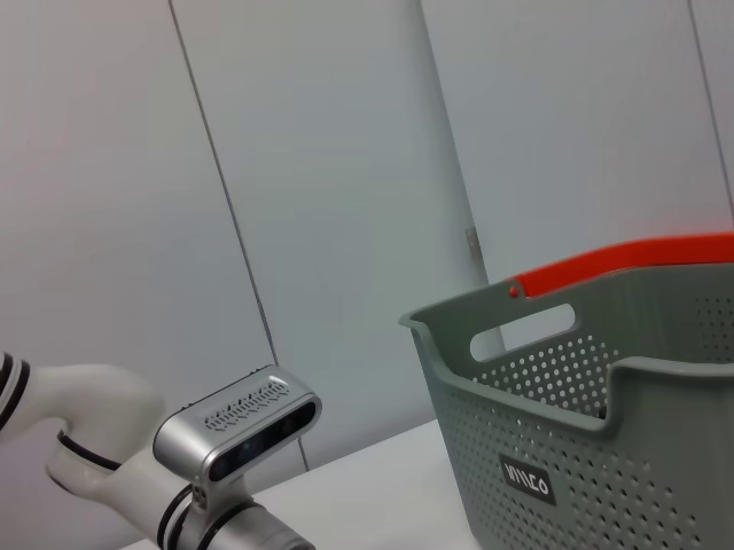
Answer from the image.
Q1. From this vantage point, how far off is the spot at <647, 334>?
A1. I'd estimate 64.3 cm.

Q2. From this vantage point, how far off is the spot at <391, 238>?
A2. I'd estimate 90.7 cm.

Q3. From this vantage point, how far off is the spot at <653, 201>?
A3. I'd estimate 64.6 cm.

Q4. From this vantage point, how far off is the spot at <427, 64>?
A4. I'd estimate 91.0 cm.

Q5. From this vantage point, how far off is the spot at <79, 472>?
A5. I'd estimate 48.7 cm.

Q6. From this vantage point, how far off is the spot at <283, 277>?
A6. I'd estimate 86.3 cm.

